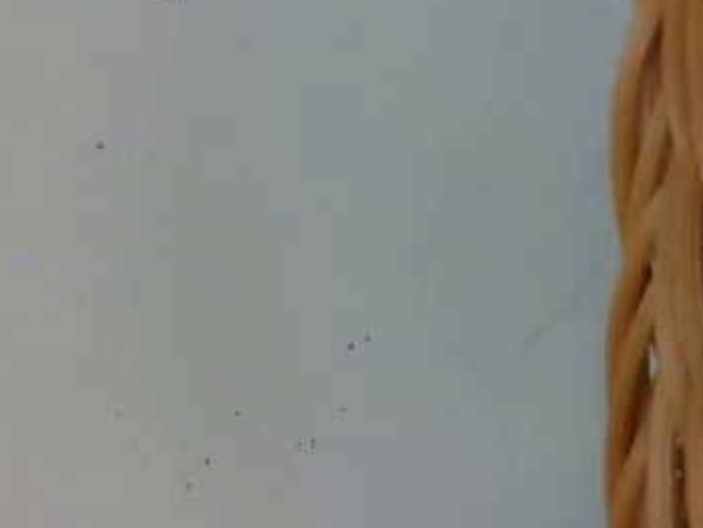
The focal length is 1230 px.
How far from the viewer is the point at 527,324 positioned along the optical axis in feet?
0.90

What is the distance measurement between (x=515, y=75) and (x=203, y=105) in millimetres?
71

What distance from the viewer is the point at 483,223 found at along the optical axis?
0.27 m

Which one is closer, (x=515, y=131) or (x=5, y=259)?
(x=5, y=259)

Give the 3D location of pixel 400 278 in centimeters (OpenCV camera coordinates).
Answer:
(1.0, 0.3, 25.9)

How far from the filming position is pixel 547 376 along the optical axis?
0.901 ft

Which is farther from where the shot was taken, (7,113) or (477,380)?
(477,380)

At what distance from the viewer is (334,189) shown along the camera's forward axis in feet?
0.83

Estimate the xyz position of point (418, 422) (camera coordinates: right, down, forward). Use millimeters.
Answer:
(14, 34, 258)

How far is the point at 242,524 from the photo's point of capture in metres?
0.23

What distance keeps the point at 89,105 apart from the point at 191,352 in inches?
1.94

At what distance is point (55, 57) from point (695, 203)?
139 millimetres

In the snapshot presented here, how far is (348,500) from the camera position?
24.8cm

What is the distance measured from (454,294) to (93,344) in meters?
0.08

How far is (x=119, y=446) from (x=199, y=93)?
69 millimetres

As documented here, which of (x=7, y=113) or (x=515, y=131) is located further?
(x=515, y=131)

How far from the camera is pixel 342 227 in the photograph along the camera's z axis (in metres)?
0.25

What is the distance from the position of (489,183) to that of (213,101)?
0.216 ft

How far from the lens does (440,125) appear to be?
264 mm

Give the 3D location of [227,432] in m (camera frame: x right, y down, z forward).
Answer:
(-0.024, 0.032, 0.235)

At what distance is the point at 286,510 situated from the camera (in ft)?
0.79
